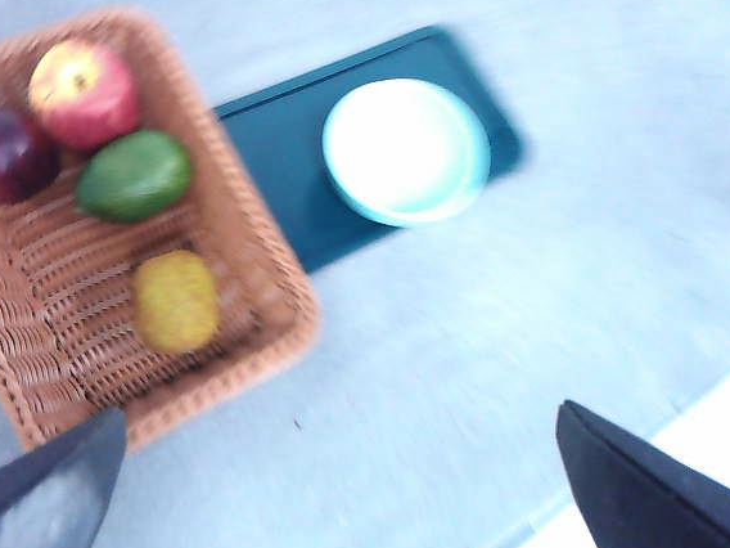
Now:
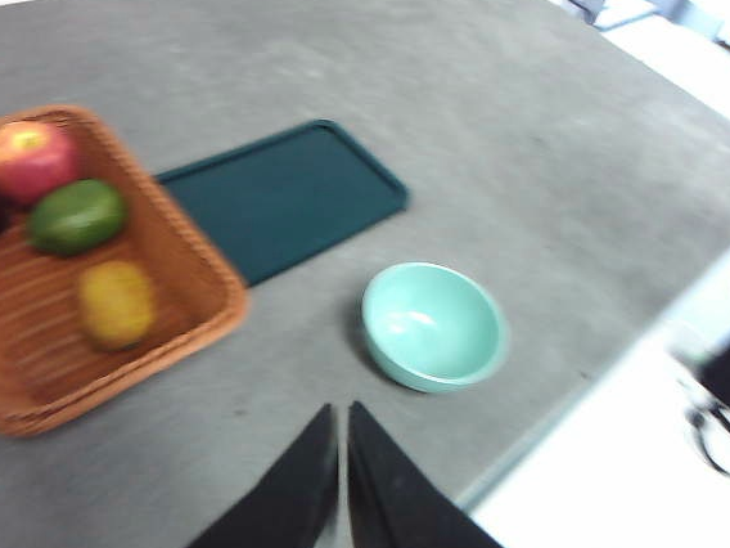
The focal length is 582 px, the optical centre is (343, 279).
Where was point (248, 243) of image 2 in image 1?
[327, 209]
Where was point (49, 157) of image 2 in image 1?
[104, 103]
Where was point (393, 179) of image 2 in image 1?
[509, 129]
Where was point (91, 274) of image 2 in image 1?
[153, 269]
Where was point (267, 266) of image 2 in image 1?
[346, 243]
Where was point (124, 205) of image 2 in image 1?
[189, 168]
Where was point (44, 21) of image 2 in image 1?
out of view
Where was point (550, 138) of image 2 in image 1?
[714, 74]
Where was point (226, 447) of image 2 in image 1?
[283, 463]
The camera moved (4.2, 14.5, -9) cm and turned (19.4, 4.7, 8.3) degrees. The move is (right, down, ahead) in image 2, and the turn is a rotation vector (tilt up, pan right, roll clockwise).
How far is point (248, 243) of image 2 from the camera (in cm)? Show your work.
Same point in image 1: (327, 209)
Lens distortion: small
With the camera's turn undone = (327, 209) rotated by (-19.4, -4.7, -8.3) degrees = (282, 415)
Parallax in y = 415 - 243 = 172 px
Pixels from centre = 415 - 279 = 136 px
Depth = (focal length * move down - pixels from centre * move ahead) / parallax = (582 * 14.5 - 136 * (-9)) / 172 = (8439 - (-1224)) / 172 = 9663 / 172 = 56.2 cm
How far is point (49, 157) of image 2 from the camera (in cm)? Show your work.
Same point in image 1: (104, 103)
Lens distortion: small
With the camera's turn undone = (104, 103) rotated by (-19.4, -4.7, -8.3) degrees = (46, 341)
Parallax in y = 341 - 157 = 184 px
Pixels from centre = 341 - 279 = 62 px
Depth = (focal length * move down - pixels from centre * move ahead) / parallax = (582 * 14.5 - 62 * (-9)) / 184 = (8439 - (-558)) / 184 = 8997 / 184 = 48.9 cm
